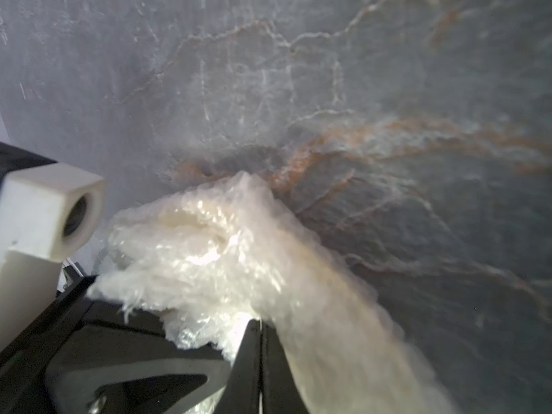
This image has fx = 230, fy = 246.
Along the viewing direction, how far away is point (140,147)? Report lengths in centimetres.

12.9 cm

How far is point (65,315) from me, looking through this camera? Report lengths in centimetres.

10.6 cm

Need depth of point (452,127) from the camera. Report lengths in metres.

0.060 m

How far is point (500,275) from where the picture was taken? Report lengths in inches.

2.5 in

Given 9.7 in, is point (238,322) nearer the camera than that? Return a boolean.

true

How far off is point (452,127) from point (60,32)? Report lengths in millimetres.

225 mm

